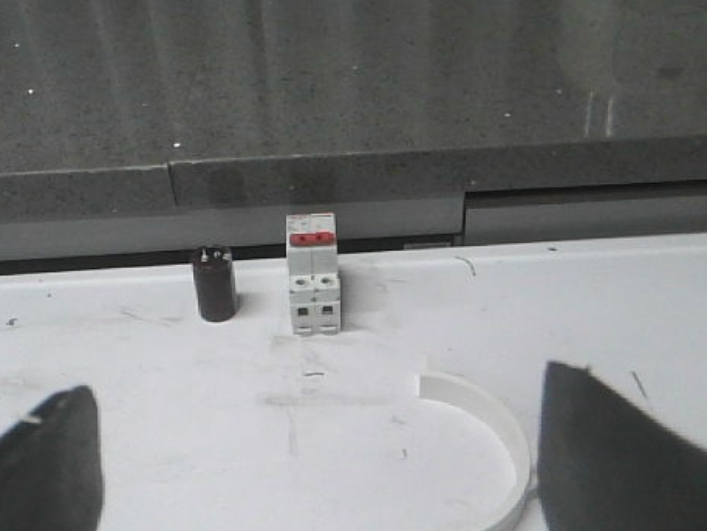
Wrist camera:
Looking at this photo, what's the depth of the point at (28, 25)? 815 mm.
What distance separates the point at (642, 488) from the camera? 89 mm.
I want the one farther from the camera, the point at (582, 480) or the point at (670, 344). The point at (670, 344).
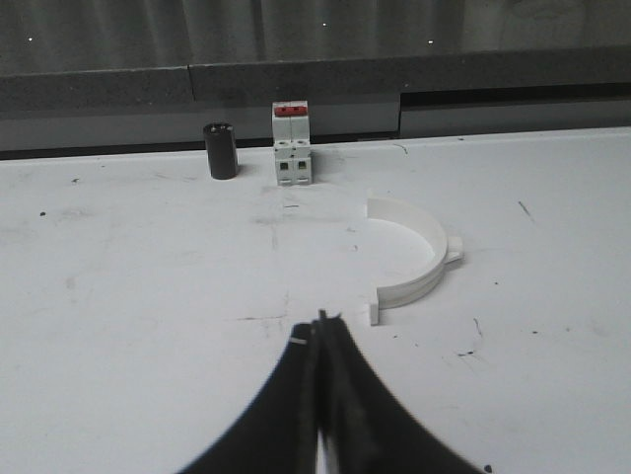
Looking at this photo, what's the depth of the point at (135, 456)? 255 mm.
What distance separates the point at (19, 162) from the camera? 553 mm.
I want the one farther from the camera, the point at (426, 203) or the point at (30, 177). The point at (30, 177).
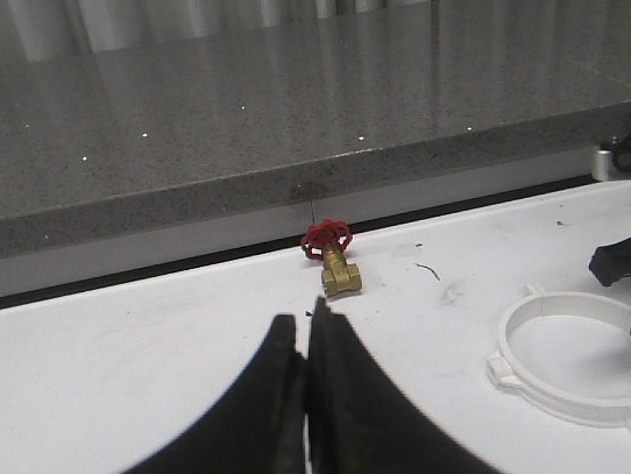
Looking at this photo, what's the depth of the point at (134, 458)? 406 mm.
What distance separates the point at (125, 273) from the camera? 596 mm.
I want the one farther from the camera, the point at (355, 16) or the point at (270, 473). The point at (355, 16).
